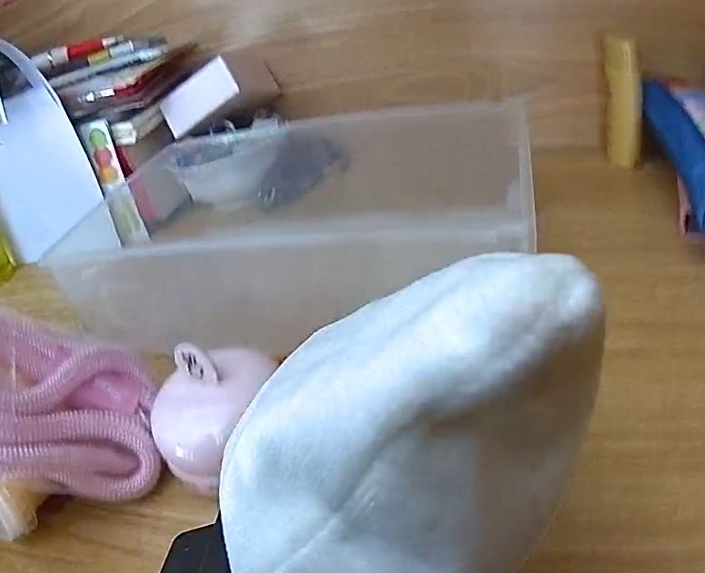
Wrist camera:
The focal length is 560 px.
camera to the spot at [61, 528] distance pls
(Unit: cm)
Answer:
21.1 cm
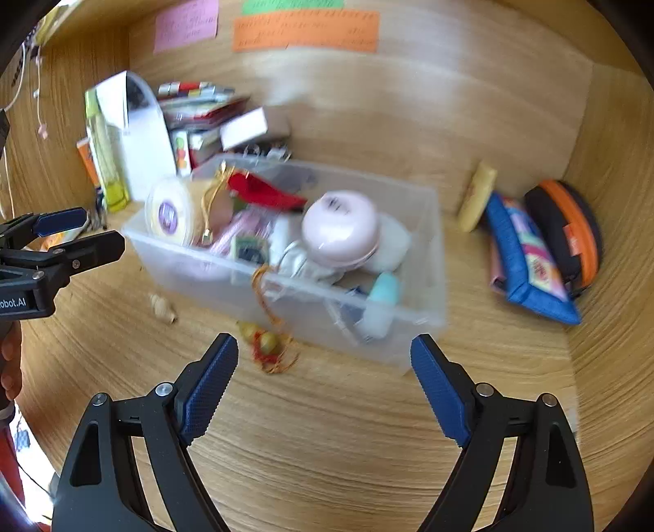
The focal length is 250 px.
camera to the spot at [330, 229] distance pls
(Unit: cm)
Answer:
17.9 cm
